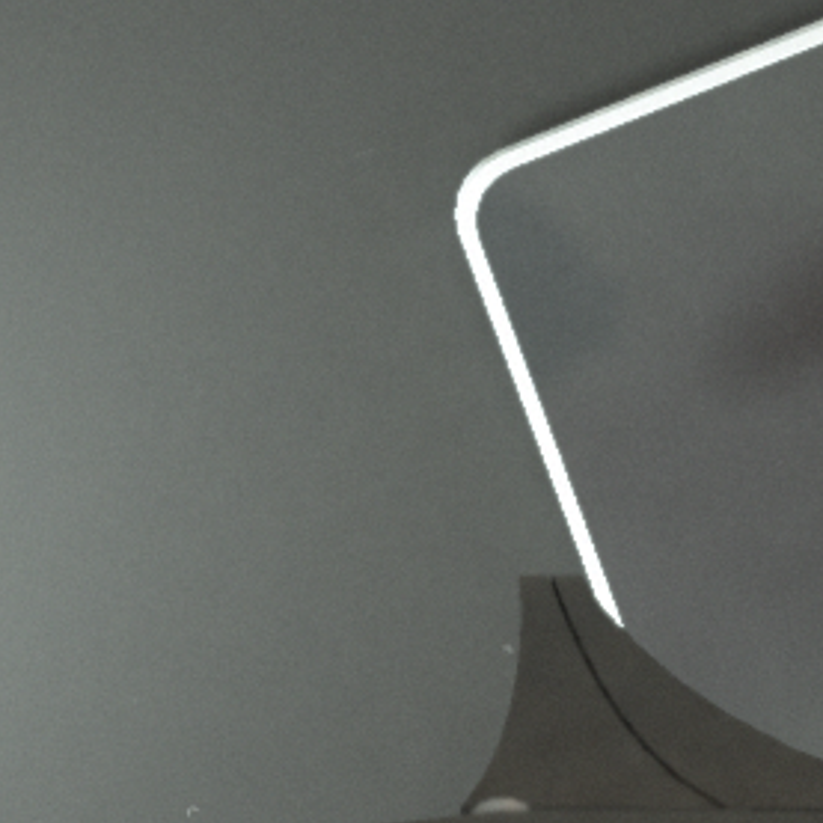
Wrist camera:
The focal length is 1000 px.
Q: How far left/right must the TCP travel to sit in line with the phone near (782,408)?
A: 1.7 inches to the right
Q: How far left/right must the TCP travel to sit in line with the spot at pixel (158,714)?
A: 2.5 inches to the left
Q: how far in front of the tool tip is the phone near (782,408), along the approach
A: 1.3 inches
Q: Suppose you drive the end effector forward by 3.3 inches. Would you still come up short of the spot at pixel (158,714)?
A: No
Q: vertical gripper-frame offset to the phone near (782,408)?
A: 0.6 inches up
